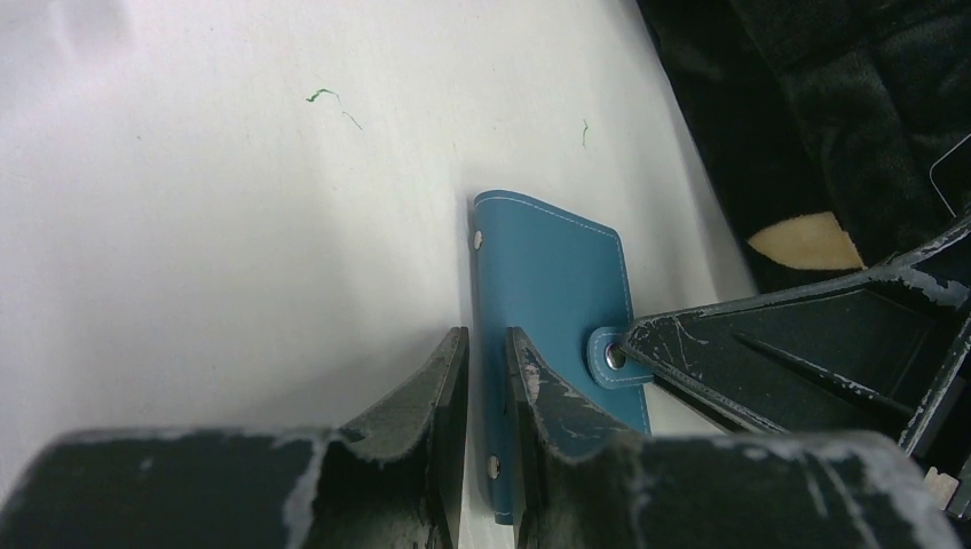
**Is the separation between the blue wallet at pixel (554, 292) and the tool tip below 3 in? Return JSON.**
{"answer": true}

